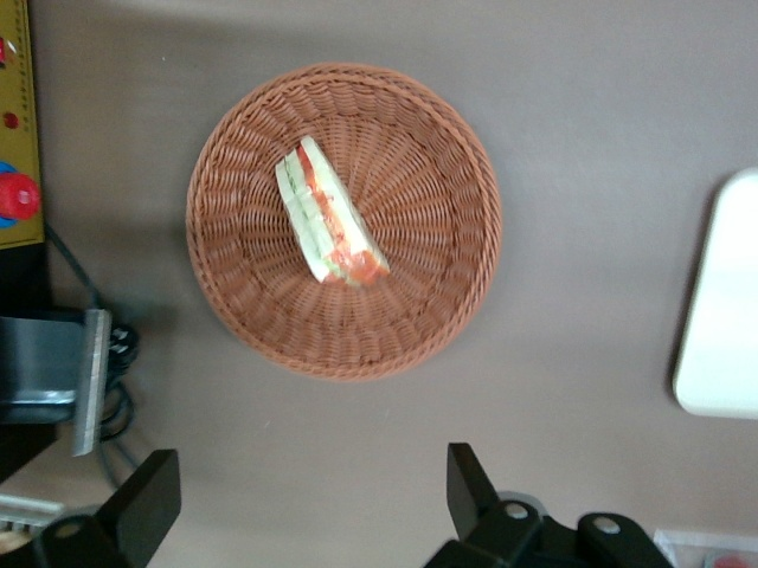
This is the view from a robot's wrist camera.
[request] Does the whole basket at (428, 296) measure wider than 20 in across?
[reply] No.
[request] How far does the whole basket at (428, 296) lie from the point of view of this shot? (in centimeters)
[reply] 47.9 cm.
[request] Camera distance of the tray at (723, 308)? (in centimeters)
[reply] 49.6 cm.
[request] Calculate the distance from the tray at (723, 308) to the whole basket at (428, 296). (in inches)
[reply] 12.7 in.
